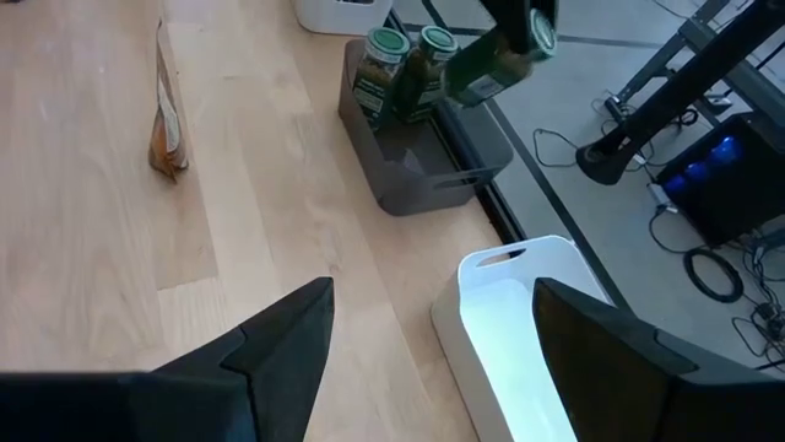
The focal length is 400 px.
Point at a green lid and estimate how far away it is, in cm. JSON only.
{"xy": [388, 41], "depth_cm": 40.2}
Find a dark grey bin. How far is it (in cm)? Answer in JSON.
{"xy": [423, 179], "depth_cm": 38.0}
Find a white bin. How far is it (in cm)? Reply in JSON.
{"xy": [481, 312], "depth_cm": 39.5}
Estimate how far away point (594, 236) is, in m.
1.784
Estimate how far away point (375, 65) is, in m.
0.406
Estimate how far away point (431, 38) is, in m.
0.430
